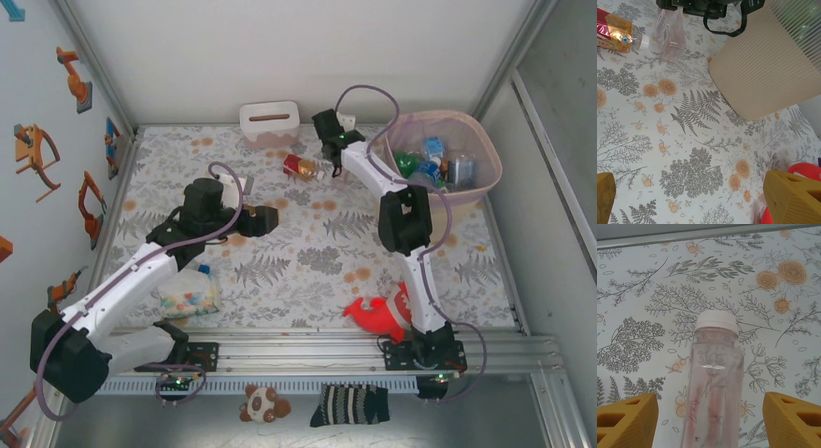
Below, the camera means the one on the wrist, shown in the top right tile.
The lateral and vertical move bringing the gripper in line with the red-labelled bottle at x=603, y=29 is 0.142 meters to the left and 0.067 meters up.
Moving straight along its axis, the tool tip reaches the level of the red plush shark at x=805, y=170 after 0.226 meters.
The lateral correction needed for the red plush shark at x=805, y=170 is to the right.
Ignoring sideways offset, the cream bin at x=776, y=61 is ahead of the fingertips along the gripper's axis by 0.272 meters.
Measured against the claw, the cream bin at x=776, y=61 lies right.
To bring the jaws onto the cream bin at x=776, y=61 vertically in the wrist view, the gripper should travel 0.014 meters up.
